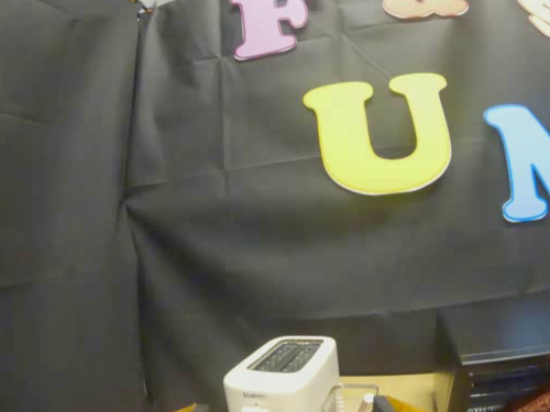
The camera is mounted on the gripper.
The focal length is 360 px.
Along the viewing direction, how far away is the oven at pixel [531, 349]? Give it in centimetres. Estimated at 30.9 centimetres.
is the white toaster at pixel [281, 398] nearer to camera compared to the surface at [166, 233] yes
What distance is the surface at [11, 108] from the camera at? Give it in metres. Approximately 0.611 metres.
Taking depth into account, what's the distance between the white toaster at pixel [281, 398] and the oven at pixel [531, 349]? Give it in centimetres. I get 33.7 centimetres.
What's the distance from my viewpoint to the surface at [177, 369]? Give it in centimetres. I'd estimate 83.6 centimetres.
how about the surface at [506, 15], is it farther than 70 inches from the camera no
